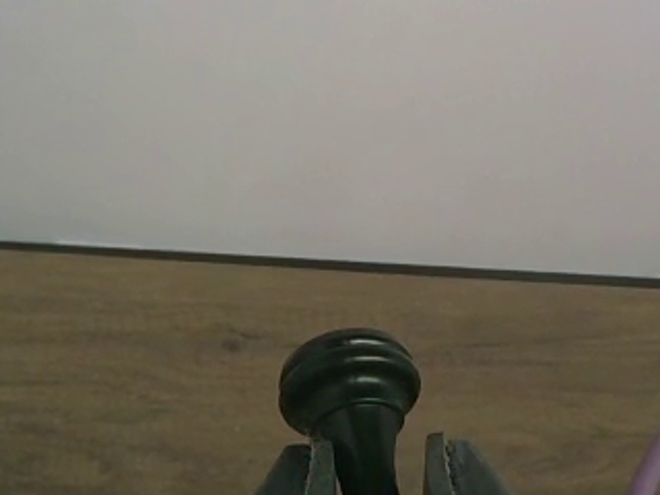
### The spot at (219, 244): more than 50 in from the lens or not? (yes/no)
no

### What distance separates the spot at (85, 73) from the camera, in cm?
57.4

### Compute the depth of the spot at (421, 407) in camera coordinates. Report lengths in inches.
21.8

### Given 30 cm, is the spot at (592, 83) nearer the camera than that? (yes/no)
no

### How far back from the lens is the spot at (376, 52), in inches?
23.2

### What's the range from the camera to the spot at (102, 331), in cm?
56.6

